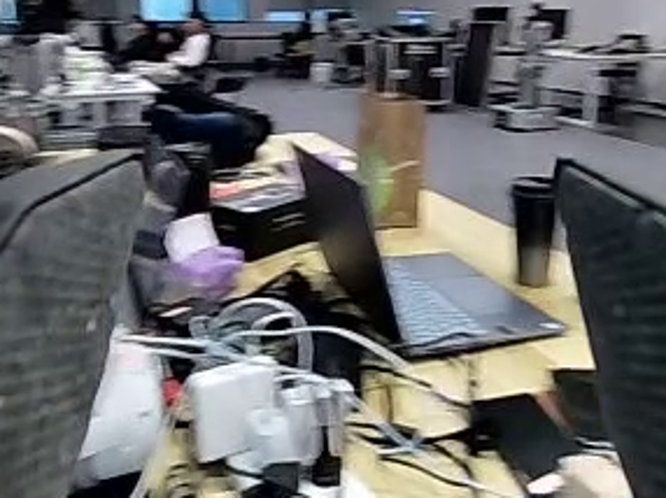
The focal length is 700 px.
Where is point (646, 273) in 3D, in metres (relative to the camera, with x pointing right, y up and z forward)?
(0.032, -0.002, 0.073)

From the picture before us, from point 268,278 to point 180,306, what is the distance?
211 millimetres

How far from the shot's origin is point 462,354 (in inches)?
37.43

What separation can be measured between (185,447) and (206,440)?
75mm

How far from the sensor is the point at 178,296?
1101mm

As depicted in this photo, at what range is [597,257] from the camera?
0.277 ft

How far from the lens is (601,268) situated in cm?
8.3

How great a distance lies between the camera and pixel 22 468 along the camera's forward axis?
0.07 m

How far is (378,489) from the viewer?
0.70 m

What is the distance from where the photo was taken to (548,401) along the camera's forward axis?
833 mm

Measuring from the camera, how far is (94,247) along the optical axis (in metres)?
0.09

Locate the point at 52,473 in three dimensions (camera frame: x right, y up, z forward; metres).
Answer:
(-0.030, -0.024, 0.081)

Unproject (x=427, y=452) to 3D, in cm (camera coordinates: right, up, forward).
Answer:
(9.7, -20.4, 75.0)

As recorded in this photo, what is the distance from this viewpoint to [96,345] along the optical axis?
89 millimetres

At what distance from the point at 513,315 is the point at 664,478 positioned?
39.52 inches

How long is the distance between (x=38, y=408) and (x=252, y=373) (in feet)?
2.04

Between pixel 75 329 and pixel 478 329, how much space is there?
94.9cm
